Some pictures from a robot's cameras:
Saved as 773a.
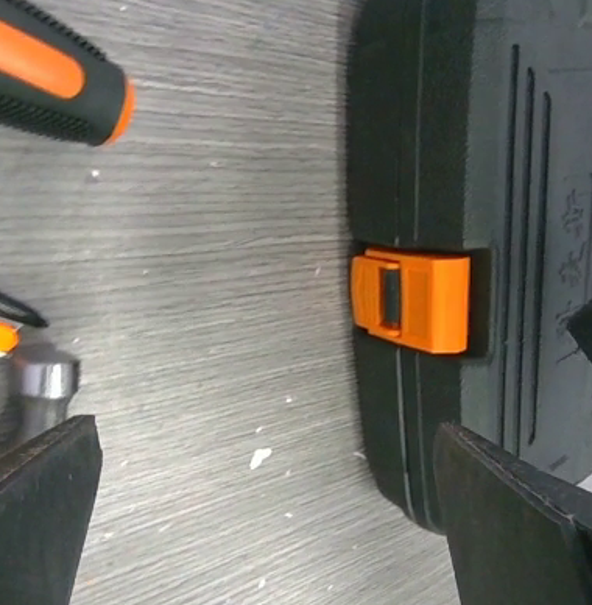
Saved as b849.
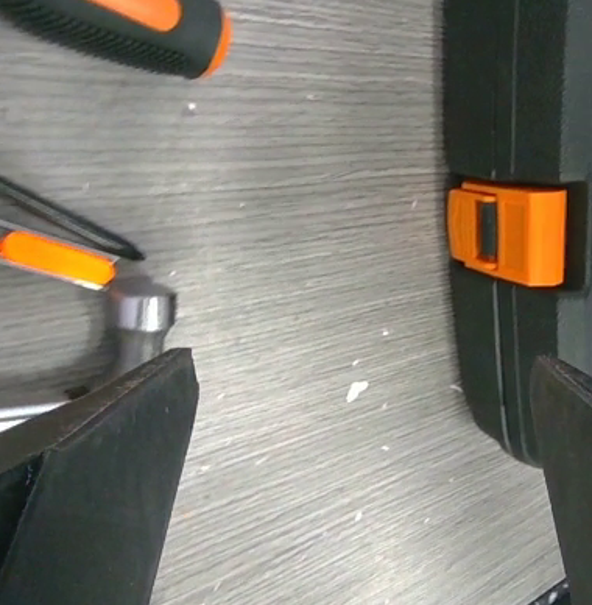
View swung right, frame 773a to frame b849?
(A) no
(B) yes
(A)

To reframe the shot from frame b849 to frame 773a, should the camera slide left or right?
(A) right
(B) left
(A)

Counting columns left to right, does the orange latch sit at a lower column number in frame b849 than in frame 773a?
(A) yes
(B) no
(B)

